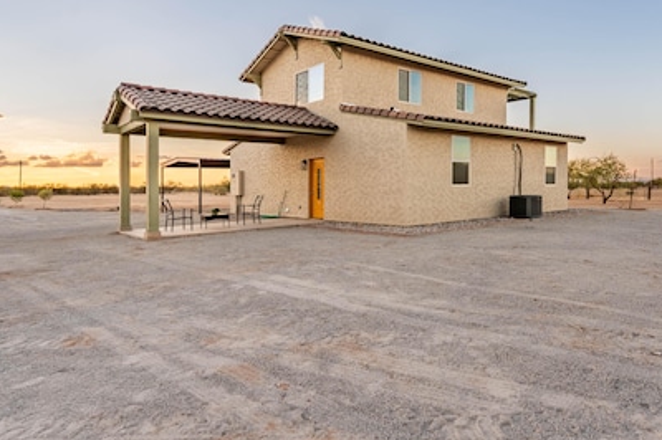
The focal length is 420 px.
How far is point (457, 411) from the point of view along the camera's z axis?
3.14m

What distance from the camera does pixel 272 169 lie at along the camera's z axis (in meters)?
17.5

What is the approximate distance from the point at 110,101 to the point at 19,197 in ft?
78.8

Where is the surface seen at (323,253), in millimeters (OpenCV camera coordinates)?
(-142, 708, 9642)

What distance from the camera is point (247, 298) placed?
6292 millimetres

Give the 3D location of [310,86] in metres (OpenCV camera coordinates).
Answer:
(-0.78, -5.26, 15.91)

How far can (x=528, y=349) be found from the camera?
4199mm

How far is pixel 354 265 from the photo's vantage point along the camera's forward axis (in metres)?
8.38

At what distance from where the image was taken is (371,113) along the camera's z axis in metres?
13.3

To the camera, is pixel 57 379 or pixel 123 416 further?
pixel 57 379

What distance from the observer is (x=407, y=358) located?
161 inches

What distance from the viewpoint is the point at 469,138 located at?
14.9 meters

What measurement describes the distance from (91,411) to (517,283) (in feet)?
19.3

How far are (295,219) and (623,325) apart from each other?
1251cm

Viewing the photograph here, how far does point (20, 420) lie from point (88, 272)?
5.69 meters

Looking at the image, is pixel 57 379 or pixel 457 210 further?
pixel 457 210

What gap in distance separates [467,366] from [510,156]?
14.6 m

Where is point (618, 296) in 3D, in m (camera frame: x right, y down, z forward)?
(4.15, 1.08, 5.95)

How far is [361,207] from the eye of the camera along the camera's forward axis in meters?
14.3

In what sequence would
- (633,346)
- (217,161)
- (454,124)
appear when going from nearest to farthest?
(633,346), (454,124), (217,161)

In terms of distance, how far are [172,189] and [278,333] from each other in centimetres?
5541

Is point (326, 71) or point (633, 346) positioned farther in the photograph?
point (326, 71)

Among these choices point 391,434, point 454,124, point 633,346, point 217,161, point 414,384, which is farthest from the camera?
point 217,161
